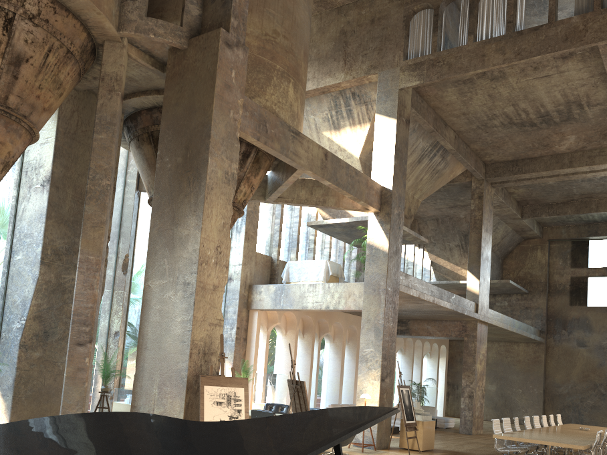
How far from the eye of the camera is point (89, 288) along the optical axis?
8.28 metres

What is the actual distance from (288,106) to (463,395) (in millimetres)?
12461

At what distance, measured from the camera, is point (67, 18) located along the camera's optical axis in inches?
334

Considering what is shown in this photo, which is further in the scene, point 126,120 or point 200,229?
point 126,120

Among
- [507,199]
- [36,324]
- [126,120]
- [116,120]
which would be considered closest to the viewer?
[116,120]

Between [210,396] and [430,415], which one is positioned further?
[430,415]

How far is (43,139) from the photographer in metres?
10.6

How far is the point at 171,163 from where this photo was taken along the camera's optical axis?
8.83 metres

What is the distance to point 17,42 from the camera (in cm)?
804

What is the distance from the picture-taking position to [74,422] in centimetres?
169

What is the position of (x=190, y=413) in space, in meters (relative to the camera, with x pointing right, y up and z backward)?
(-1.52, -2.50, -7.65)

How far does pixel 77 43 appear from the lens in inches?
348

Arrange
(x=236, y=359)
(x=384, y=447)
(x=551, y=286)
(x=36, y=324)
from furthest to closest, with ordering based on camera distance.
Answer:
(x=551, y=286) > (x=236, y=359) > (x=384, y=447) > (x=36, y=324)

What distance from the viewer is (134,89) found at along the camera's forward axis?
10871 mm

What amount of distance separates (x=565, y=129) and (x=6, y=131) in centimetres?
1543

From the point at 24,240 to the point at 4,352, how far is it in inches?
78.1

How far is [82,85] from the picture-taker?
10640 millimetres

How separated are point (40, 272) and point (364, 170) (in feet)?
33.1

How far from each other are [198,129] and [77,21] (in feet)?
7.32

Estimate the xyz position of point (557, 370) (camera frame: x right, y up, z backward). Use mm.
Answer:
(11724, -6567, -26700)

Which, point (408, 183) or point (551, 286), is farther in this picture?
point (551, 286)

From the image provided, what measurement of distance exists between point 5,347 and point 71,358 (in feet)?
8.97

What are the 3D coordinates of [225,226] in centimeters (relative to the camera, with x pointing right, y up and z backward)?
(-113, 1, -856)
